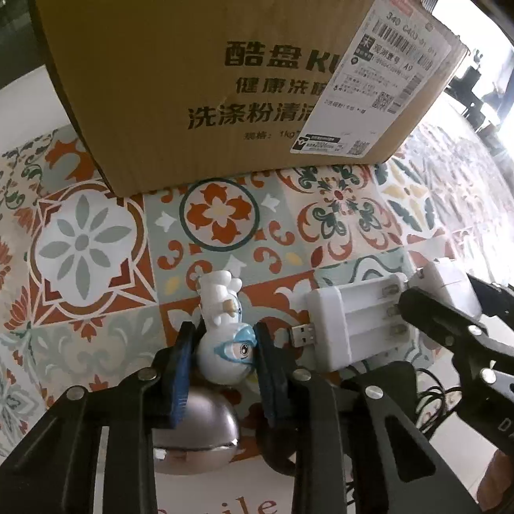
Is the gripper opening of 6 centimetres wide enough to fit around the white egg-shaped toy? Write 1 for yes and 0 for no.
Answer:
1
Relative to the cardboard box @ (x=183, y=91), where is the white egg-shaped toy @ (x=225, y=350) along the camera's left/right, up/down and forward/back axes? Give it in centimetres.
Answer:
right: 1.8, down: 10.9, forward: 1.7
